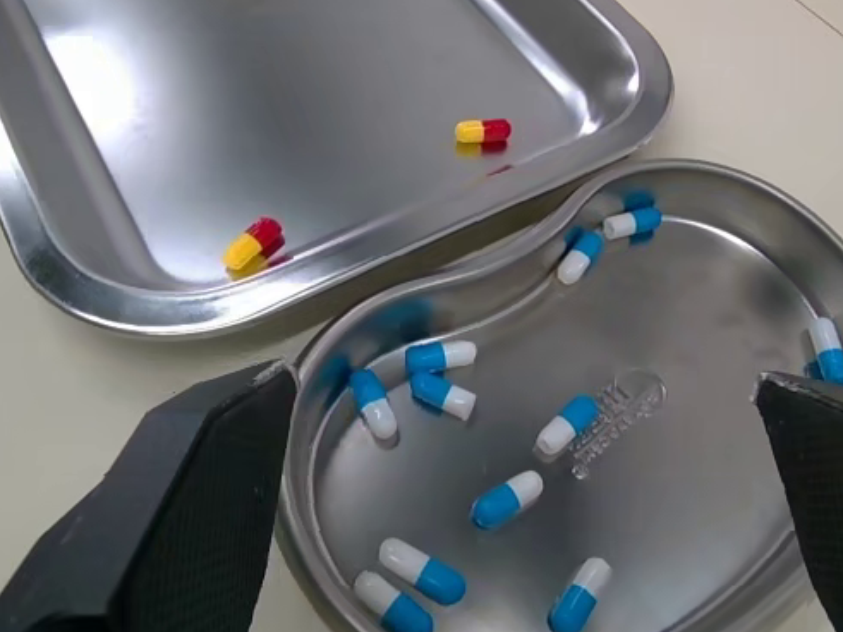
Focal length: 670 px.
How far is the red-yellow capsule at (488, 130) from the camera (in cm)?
23.1
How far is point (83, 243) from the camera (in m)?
0.180
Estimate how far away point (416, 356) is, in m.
0.182
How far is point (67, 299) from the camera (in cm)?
16.3
